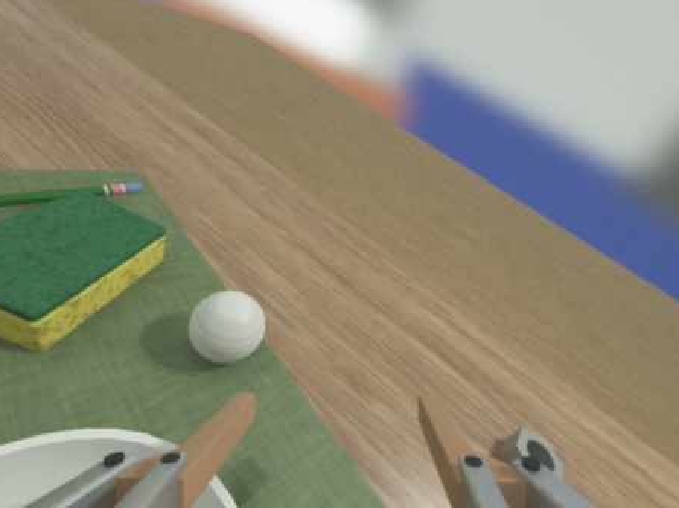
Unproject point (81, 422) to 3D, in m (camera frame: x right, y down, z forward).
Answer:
(-0.112, 0.073, 0.146)

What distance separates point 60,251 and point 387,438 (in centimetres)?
20.5

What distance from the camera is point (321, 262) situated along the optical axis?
301mm

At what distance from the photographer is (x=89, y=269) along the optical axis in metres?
0.172

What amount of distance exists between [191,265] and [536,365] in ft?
1.058

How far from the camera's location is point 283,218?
0.334 meters

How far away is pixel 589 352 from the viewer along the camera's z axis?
1727 millimetres

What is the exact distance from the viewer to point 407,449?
190 mm

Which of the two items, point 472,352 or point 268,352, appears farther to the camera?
point 472,352

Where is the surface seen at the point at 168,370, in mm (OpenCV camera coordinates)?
(-90, 62, 176)

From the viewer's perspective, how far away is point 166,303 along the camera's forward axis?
207 millimetres

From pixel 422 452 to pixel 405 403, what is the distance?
3.1 cm

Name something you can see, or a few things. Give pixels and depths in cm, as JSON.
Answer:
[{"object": "pen", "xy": [46, 195], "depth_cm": 23.1}, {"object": "ball", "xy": [227, 326], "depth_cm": 16.8}, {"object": "nut", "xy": [535, 449], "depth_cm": 21.2}, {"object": "sponge", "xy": [55, 266], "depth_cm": 16.6}]

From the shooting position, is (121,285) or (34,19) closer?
(121,285)

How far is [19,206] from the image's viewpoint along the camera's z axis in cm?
22.3

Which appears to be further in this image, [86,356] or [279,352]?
[279,352]

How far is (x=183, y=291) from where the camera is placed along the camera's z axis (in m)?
0.219
